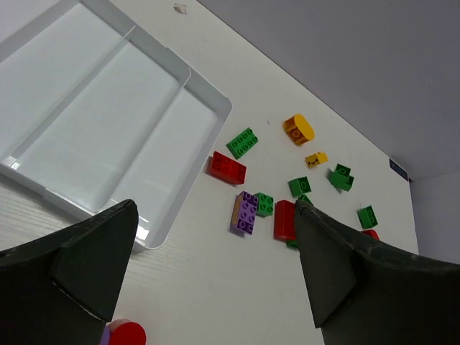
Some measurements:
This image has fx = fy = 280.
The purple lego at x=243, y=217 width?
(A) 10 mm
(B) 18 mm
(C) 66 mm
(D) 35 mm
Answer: D
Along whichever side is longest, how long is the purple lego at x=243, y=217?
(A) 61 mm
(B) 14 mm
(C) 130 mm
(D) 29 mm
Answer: A
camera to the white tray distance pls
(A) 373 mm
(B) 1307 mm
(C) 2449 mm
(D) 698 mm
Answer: A
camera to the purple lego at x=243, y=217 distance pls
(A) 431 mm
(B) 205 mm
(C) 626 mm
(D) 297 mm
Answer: A
